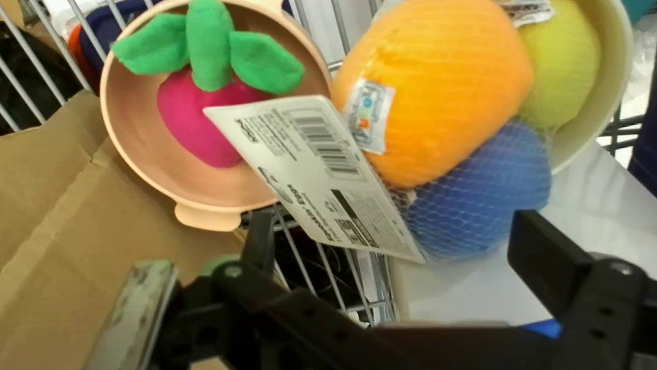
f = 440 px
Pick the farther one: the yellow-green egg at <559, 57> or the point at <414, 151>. yellow-green egg at <559, 57>
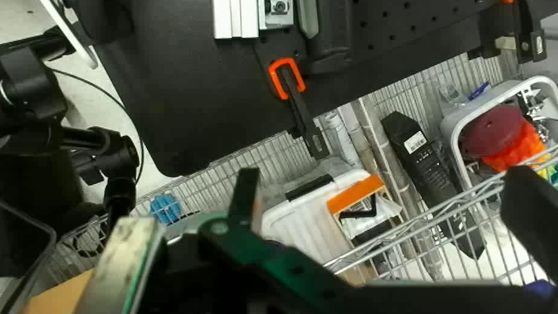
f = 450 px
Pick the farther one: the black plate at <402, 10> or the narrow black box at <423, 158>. narrow black box
